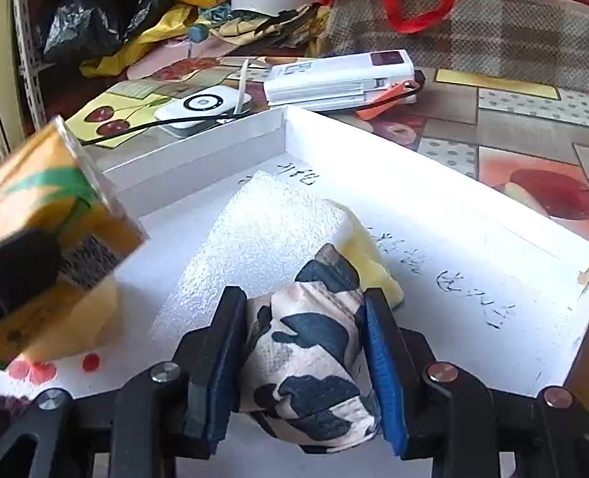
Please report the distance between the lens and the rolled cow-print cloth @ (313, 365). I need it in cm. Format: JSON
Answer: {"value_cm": 9.4}
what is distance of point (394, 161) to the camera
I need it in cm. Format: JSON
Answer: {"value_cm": 23.5}
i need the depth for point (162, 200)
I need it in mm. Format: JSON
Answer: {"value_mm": 261}
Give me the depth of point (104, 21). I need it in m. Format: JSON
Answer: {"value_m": 0.716}
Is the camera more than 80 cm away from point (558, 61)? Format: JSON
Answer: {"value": false}
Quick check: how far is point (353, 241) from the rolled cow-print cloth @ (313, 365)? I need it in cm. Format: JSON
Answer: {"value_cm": 8.2}
